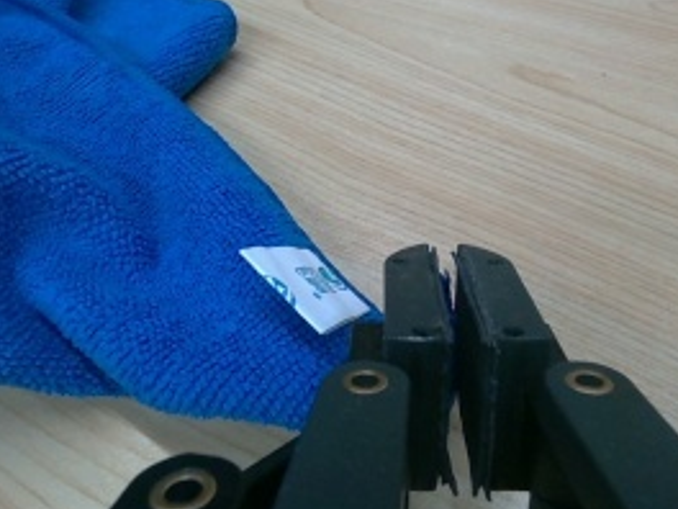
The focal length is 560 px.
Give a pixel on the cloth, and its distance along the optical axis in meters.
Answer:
(16, 206), 0.116 meters

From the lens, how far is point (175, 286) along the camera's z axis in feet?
0.37

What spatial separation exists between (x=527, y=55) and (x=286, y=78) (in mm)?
84

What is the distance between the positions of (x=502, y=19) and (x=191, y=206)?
0.14m

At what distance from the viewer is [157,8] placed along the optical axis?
22.0 centimetres

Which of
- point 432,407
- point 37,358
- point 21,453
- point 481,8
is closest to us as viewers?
point 432,407

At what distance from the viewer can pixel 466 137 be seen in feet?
0.56

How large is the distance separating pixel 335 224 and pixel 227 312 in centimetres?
6.0

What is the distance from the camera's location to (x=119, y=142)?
15.6 cm

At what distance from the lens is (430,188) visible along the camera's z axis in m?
0.16

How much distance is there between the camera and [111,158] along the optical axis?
5.94 inches

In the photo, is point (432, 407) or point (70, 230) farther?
point (70, 230)

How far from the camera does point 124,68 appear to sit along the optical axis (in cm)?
18.1

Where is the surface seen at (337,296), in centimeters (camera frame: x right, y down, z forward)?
(0.0, 0.8, 10.1)

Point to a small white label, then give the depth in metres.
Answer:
[309,289], 0.098 metres

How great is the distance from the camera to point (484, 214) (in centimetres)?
15.2

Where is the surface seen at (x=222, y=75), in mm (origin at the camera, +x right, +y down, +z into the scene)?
(-41, -64, 205)

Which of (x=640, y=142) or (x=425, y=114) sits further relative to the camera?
(x=425, y=114)

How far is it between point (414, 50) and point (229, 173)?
0.325 ft
